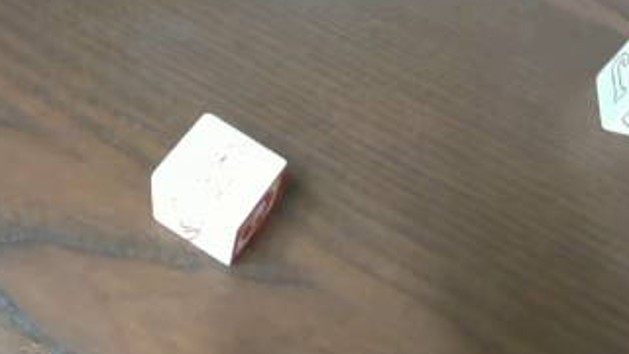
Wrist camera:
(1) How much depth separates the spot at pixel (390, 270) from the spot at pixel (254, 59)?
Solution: 3.4 centimeters
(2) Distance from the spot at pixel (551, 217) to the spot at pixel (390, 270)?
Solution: 6.9 centimeters
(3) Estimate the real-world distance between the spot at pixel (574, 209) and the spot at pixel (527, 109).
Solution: 4.6 centimeters
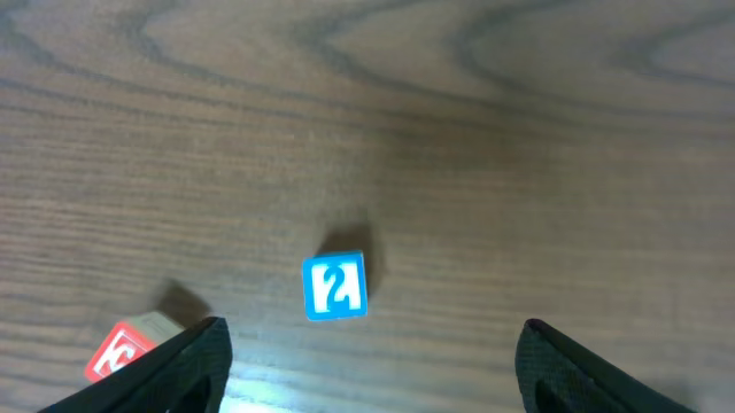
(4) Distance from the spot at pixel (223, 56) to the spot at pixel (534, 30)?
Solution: 19.1 centimeters
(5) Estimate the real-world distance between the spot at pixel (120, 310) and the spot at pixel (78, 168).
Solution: 8.8 centimeters
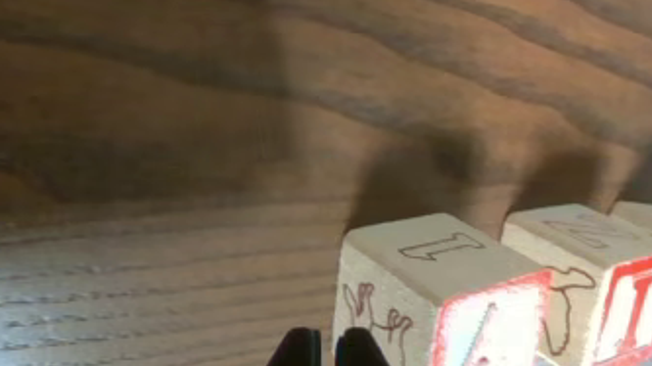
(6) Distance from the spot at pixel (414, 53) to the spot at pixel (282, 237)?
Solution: 4.5 centimeters
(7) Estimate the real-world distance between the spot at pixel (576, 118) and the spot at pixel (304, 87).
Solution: 8.4 centimeters
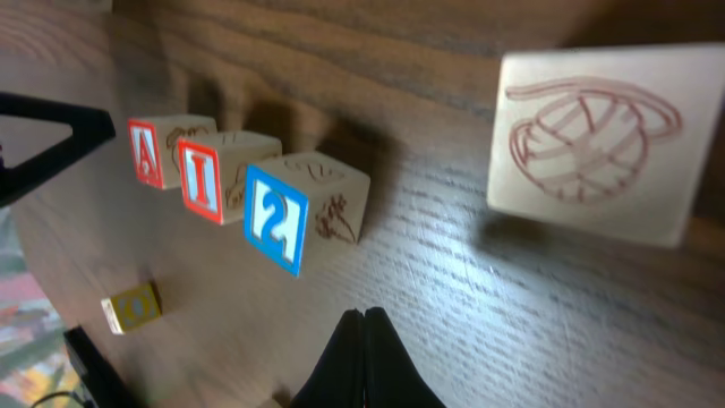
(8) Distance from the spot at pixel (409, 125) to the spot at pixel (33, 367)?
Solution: 140.4 centimeters
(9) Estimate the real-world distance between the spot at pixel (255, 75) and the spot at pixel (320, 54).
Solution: 3.8 centimeters
